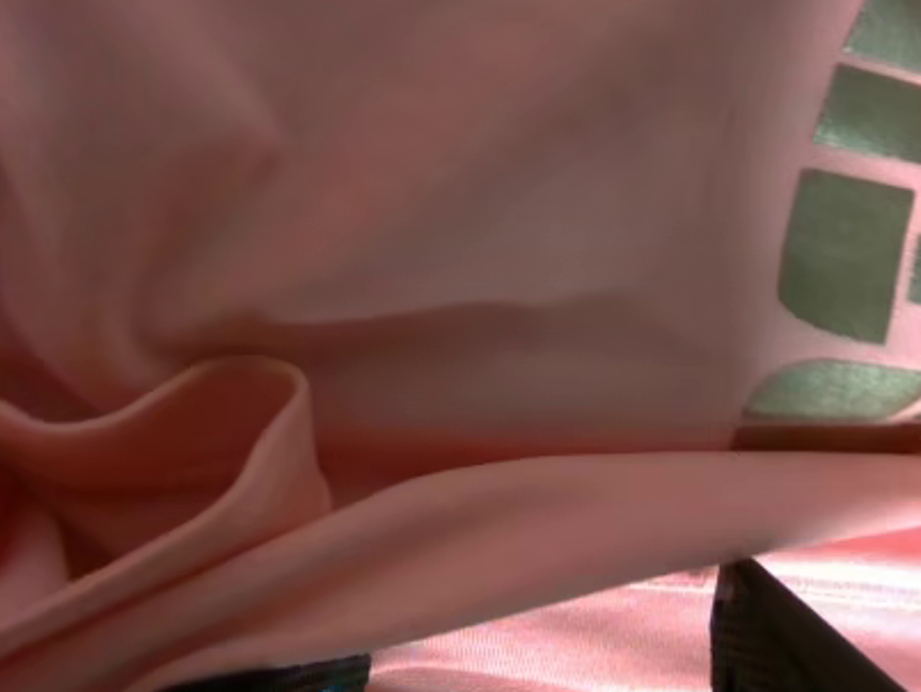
Compared with the jaws, the pink fabric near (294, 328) is off to the left.
For the fingertips to be even with the pink fabric, the arm must advance 0.9 centimetres.
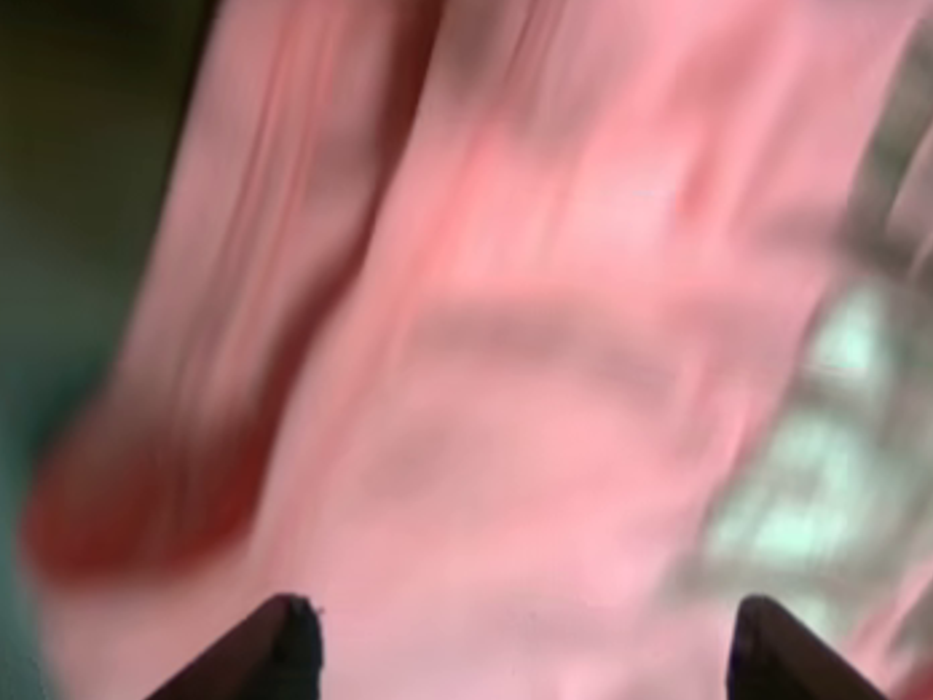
Compared with the jaws, the fabric near (655, 111) is off to the right.
For the fingertips to be even with the fabric near (655, 111), the arm must advance 11.8 centimetres.
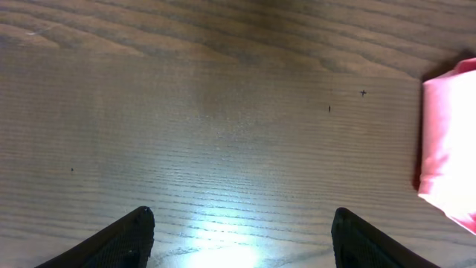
Compared with the jaws, the pink fabric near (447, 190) is off to the right.
For the fingertips to be even with the pink fabric, the arm must advance 12.4 centimetres.
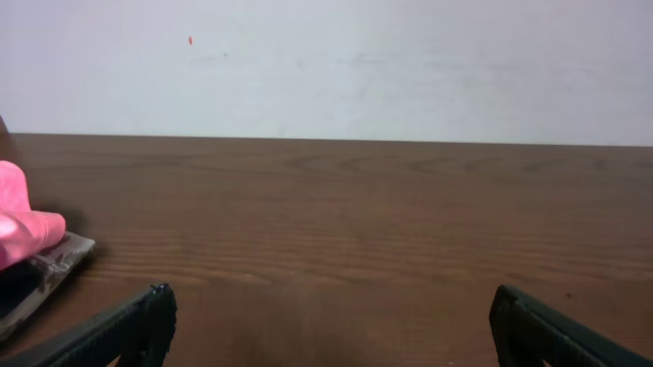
Compared with the jaws, the pink fabric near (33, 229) is off to the left.
For the fingertips to be even with the pink fabric, the arm must advance 13.2 centimetres.
